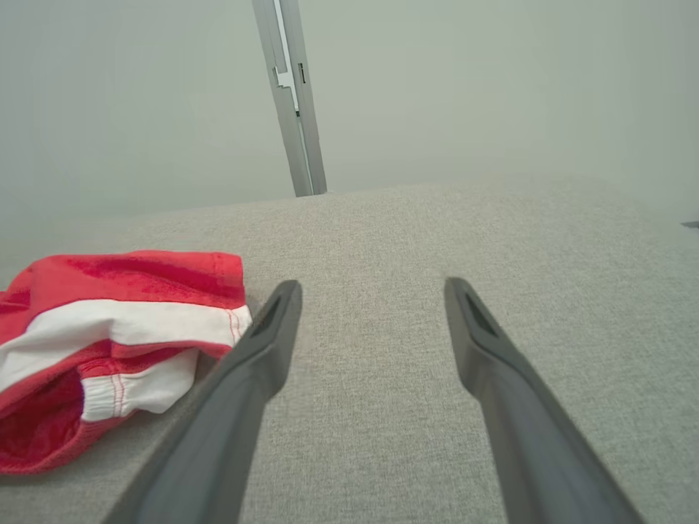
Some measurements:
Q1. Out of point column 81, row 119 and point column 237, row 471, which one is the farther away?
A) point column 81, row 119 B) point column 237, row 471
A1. A)

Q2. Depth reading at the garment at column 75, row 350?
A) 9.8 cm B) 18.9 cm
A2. B)

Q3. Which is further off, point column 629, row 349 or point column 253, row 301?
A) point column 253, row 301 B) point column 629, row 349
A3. A)

